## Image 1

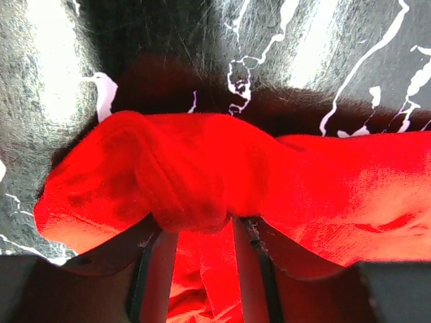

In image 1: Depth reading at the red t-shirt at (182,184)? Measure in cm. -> 10.9
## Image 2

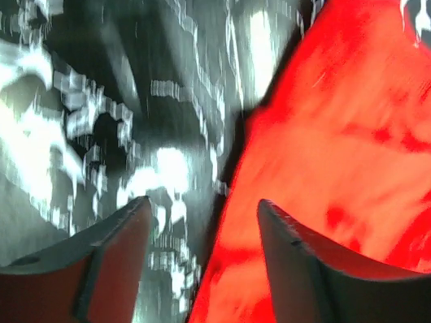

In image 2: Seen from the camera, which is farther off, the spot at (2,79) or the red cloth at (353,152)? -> red cloth at (353,152)
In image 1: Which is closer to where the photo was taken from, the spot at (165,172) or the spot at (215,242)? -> spot at (165,172)
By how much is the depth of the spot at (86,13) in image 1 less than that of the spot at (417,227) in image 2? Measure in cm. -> 19.4
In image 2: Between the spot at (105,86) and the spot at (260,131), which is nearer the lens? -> spot at (105,86)
